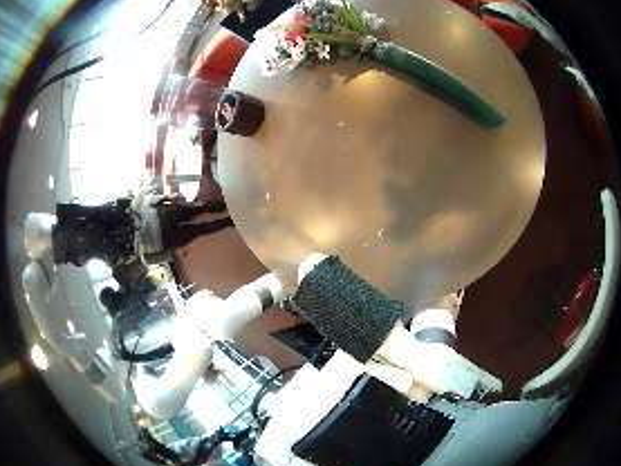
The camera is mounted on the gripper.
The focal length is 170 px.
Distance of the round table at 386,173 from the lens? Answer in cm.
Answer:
27.4 cm.
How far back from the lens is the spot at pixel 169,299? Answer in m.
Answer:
4.034 m.
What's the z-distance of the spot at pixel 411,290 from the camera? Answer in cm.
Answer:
29.6 cm.
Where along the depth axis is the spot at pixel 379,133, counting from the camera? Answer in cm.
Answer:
26.0 cm.
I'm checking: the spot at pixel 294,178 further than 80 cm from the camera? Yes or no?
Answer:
No.
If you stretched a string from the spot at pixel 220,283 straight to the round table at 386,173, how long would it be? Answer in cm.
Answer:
322.4 cm.
